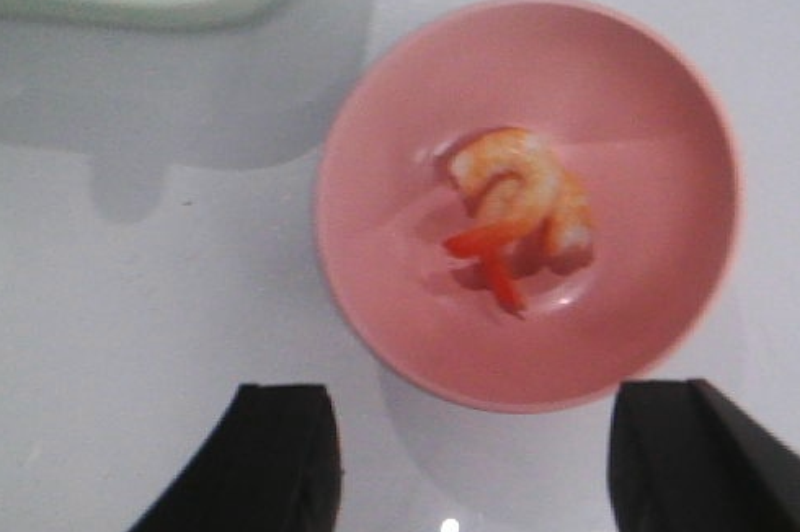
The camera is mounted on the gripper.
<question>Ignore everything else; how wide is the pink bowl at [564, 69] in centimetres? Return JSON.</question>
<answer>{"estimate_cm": 13.6}</answer>
